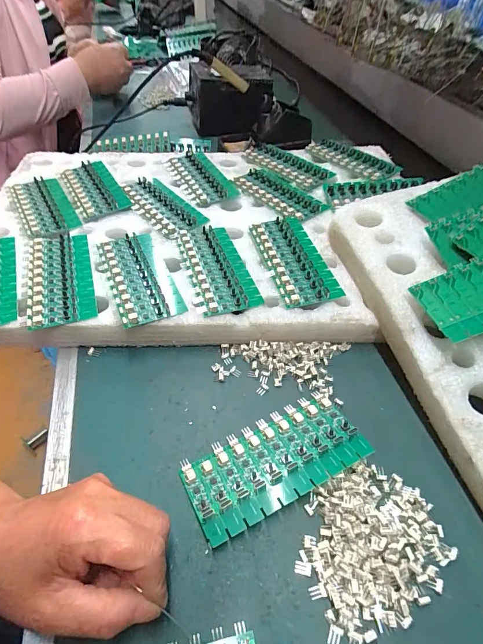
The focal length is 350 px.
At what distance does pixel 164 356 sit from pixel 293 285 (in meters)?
0.149

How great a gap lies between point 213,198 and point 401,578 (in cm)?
44.4

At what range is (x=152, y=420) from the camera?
0.295m

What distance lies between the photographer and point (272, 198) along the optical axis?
47.8 centimetres

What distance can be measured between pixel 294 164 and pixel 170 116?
384 mm

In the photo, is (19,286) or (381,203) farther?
(381,203)

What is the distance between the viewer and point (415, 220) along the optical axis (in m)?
0.381

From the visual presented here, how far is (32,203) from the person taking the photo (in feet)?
1.499

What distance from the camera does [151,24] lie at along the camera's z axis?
4.173ft

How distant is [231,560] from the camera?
22.6 centimetres

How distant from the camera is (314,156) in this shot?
0.570 m

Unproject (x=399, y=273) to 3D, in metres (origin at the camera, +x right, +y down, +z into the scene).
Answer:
(0.147, -0.043, 0.340)

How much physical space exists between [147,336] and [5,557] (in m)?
0.203

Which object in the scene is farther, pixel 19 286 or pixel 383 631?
pixel 19 286

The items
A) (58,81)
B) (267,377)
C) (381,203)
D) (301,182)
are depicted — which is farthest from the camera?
(58,81)

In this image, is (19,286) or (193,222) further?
(193,222)

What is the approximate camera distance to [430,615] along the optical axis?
210 mm

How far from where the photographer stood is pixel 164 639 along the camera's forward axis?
19.5 cm

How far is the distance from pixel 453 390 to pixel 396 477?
0.081 meters

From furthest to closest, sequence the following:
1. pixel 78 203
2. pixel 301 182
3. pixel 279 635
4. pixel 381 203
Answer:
pixel 301 182
pixel 78 203
pixel 381 203
pixel 279 635

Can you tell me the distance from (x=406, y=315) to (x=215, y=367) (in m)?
0.177

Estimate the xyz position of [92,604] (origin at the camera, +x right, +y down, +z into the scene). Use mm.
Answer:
(-79, 150, 170)

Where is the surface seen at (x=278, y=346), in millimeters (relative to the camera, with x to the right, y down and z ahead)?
(35, 26, 344)
